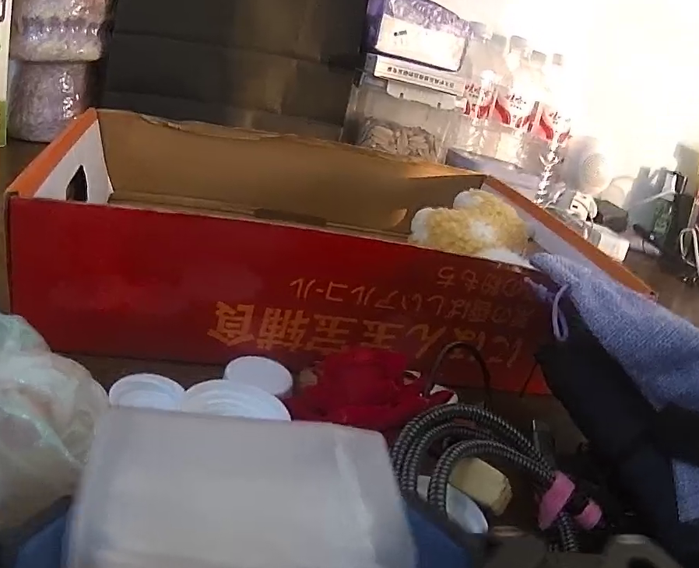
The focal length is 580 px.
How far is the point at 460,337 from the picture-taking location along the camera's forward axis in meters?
0.273

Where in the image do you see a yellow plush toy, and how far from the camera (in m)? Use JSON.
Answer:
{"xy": [470, 224], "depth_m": 0.359}

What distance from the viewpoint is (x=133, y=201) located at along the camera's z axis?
0.421 meters

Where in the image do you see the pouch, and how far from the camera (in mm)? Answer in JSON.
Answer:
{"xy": [598, 392], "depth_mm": 229}

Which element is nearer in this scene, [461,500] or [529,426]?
[461,500]

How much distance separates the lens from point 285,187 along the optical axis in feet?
1.485

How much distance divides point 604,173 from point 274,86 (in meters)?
0.460

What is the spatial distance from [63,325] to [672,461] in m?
0.252

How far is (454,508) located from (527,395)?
138 mm

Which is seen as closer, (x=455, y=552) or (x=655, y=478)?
(x=455, y=552)

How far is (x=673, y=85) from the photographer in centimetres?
78.2

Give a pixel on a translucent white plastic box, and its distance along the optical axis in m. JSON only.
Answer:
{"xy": [237, 534], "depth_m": 0.117}

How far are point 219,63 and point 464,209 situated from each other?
330 mm

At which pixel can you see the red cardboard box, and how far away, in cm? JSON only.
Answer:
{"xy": [245, 277], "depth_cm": 23.2}

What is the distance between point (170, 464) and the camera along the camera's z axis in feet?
0.430

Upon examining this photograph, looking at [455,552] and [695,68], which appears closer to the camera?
[455,552]

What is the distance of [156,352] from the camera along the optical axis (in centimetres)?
23.9

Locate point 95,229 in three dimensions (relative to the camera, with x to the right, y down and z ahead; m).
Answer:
(-0.096, -0.023, 0.207)

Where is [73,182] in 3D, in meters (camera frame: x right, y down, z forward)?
(-0.152, -0.061, 0.299)

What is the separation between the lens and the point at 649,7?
723 millimetres

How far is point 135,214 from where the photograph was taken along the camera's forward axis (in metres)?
0.208

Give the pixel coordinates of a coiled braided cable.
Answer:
(464, 450)
